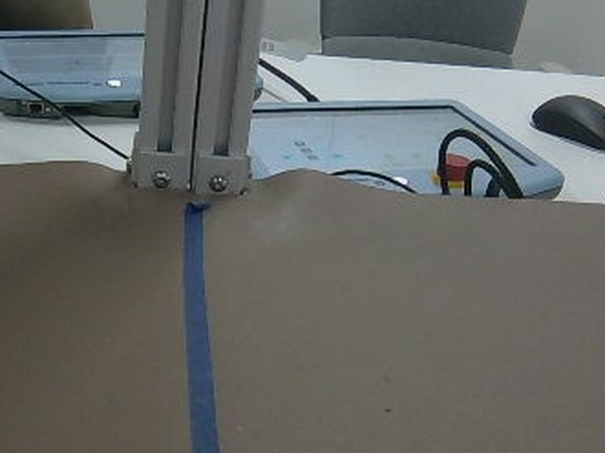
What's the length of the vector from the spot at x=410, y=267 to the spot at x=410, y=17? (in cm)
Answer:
roughly 146.7 cm
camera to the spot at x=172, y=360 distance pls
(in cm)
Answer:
roughly 35.1 cm
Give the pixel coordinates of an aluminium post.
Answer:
x=203, y=6
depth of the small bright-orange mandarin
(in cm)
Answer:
can't see any small bright-orange mandarin
